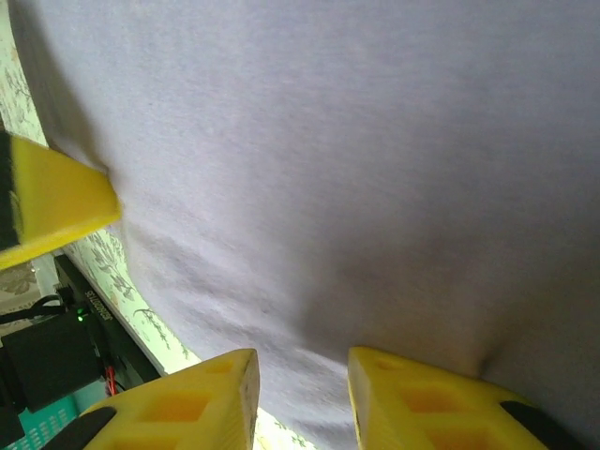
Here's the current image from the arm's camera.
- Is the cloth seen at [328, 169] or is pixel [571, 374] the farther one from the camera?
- the cloth seen at [328, 169]
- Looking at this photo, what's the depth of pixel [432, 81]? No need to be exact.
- approx. 0.07 m
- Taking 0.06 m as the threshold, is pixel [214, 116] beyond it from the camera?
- yes
